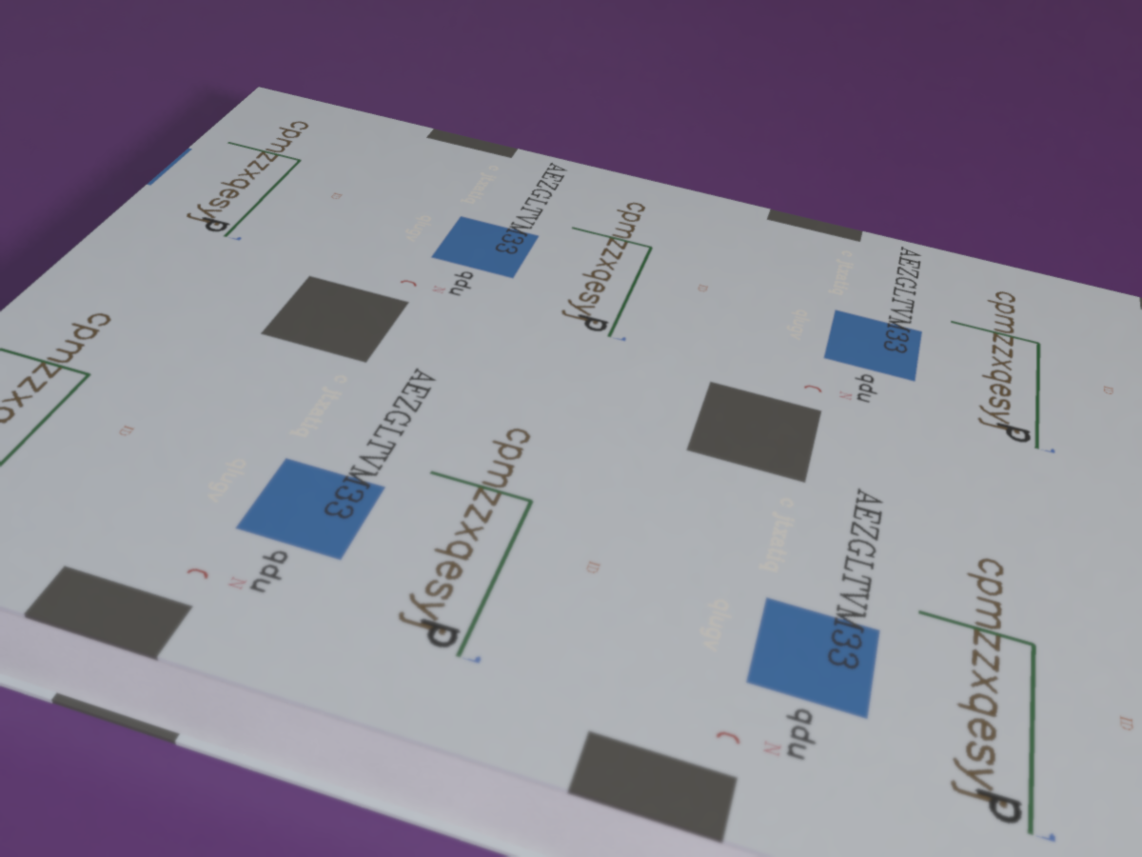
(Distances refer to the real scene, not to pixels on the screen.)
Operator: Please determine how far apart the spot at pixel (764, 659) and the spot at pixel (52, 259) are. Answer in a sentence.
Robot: The actual distance between the spot at pixel (764, 659) and the spot at pixel (52, 259) is close to 20.0 centimeters.
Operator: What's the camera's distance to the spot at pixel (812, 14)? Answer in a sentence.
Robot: The distance from the camera to the spot at pixel (812, 14) comes out to 44.6 centimeters.
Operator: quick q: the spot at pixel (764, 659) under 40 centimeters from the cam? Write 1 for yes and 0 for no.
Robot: 1
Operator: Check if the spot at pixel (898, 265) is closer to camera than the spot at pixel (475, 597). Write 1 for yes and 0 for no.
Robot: 0
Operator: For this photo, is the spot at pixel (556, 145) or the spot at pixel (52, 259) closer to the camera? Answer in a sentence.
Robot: Comparing how far the spot at pixel (556, 145) and the spot at pixel (52, 259) are from the camera, the nearer is the spot at pixel (52, 259).
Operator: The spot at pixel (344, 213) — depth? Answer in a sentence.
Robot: From the viewpoint of this photo, the spot at pixel (344, 213) is 27.7 centimeters away.
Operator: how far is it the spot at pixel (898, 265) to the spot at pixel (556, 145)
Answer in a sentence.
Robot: The distance from the spot at pixel (898, 265) to the spot at pixel (556, 145) is 11.8 centimeters.
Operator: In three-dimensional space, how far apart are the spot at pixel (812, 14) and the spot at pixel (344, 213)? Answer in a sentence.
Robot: A string stretched from the spot at pixel (812, 14) to the spot at pixel (344, 213) would measure 24.2 centimeters.
